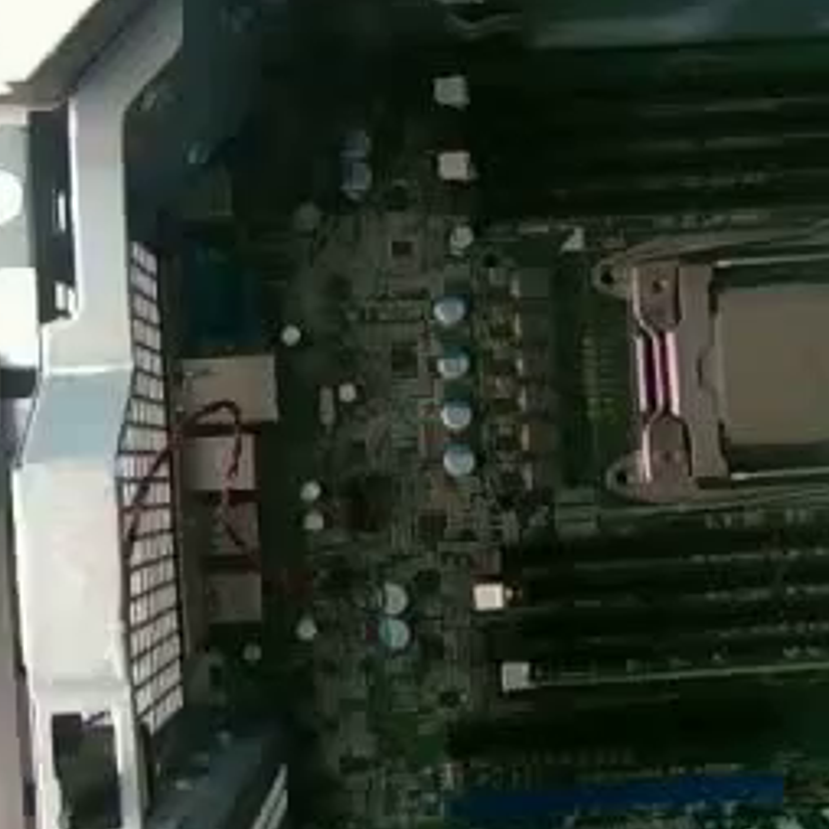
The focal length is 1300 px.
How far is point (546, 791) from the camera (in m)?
0.35
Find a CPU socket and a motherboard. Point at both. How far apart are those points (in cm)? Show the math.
CPU socket: pixel (784, 347), depth ≈ 35.3 cm
Motherboard: pixel (735, 494), depth ≈ 35.6 cm
Difference in the image plane ≈ 4.2 cm
Depth difference = 35.6 - 35.3 = 0.3 cm
Distance = √(difference in the image plane² + depth difference²) = √(4.2² + 0.3²) = 4.2 cm
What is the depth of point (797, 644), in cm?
35.6
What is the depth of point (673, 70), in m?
0.36
